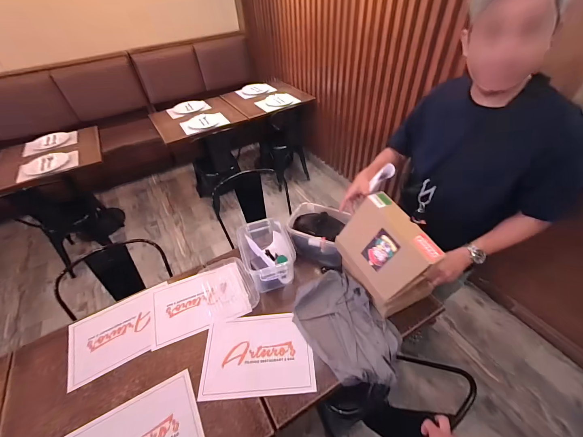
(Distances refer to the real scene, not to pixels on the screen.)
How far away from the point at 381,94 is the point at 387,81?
8.6 centimetres

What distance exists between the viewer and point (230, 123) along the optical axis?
6.641ft

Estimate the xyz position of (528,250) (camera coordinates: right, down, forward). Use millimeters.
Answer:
(1247, 167, 1432)

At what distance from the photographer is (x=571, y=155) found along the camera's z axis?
0.653m

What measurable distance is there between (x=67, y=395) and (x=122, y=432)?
20.2 cm

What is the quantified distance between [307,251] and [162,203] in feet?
5.390

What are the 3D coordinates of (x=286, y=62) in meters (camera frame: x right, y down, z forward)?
(-0.041, -1.378, 2.408)

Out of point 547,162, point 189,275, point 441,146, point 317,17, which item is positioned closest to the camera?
point 547,162

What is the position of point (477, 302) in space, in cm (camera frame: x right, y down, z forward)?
(108.8, 49.2, 159.9)

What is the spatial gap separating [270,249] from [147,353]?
0.554m

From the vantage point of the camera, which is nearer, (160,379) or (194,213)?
(160,379)

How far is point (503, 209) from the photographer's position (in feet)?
2.632

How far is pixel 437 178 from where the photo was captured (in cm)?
93.9

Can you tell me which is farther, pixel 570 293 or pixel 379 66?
pixel 379 66

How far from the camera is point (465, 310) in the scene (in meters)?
1.553

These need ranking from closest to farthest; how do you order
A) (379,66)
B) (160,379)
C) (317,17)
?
(160,379) → (379,66) → (317,17)

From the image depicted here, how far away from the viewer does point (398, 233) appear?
0.754 meters

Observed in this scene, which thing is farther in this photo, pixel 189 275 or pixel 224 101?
pixel 224 101

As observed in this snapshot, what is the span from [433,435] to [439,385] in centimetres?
85.7

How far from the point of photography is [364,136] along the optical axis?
2033 mm

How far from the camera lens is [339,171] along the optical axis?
2.407 metres

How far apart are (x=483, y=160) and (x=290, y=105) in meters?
1.706

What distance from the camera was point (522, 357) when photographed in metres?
1.380
